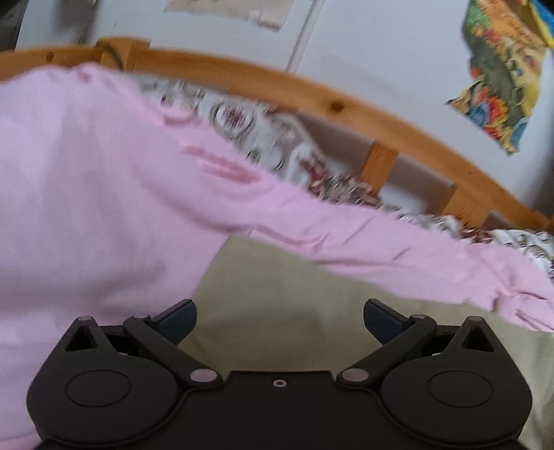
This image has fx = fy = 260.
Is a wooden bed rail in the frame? Yep.
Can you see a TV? Nope.
